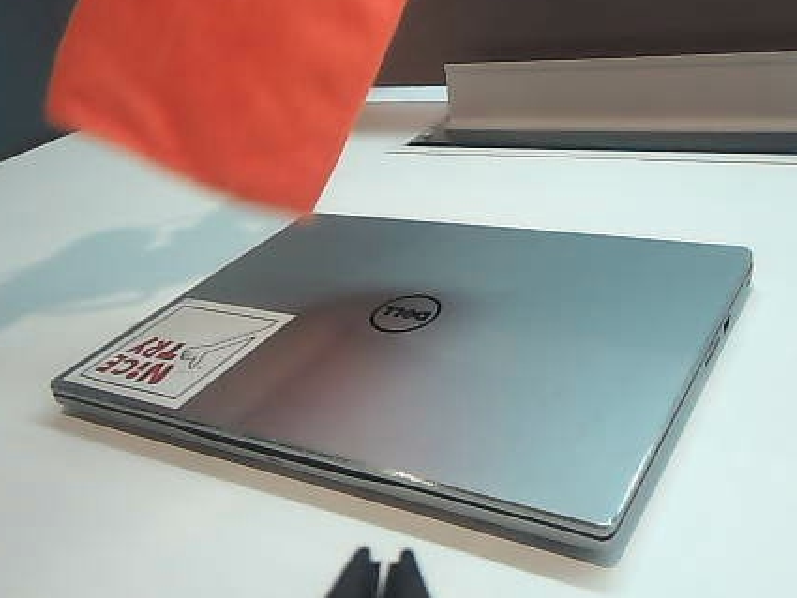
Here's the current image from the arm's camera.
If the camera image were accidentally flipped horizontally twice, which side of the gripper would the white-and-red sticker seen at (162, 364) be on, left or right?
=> left
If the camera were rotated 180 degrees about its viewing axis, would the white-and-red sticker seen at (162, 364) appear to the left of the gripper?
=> no
